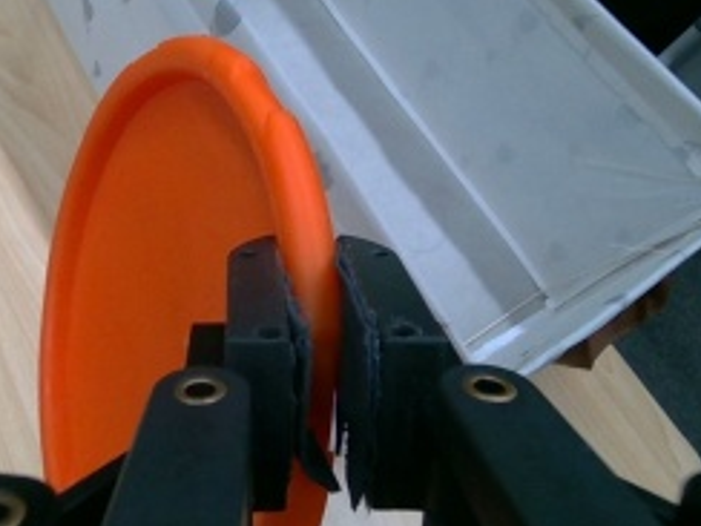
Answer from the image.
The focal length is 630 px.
Distance of the spot at 561,24 from the lens?
19 inches
Is the spot at 113,225 more remote from the camera than the spot at 690,452? Yes or no?
no
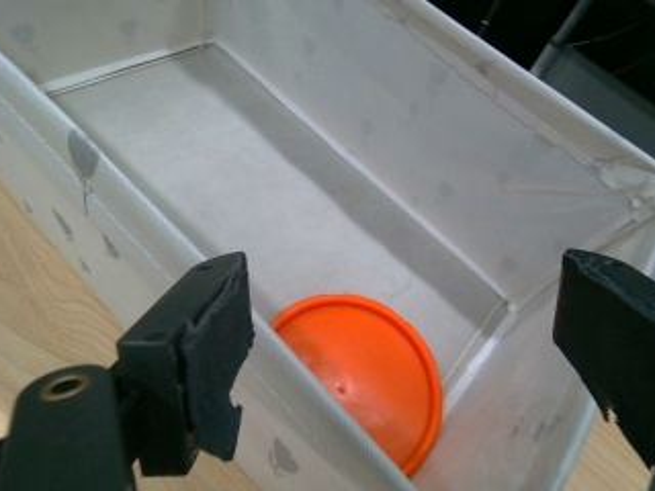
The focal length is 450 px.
Distance of the box near 244,166 from the lens?
17 inches
Is the spot at 76,140 more remote from the camera than the spot at 322,305? Yes or no?
no
